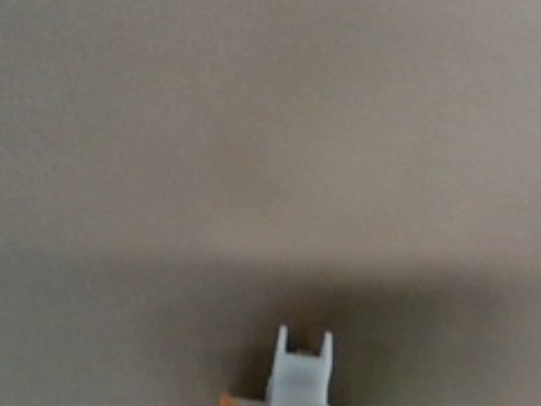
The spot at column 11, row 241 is 0cm above the table.
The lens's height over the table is 14cm.
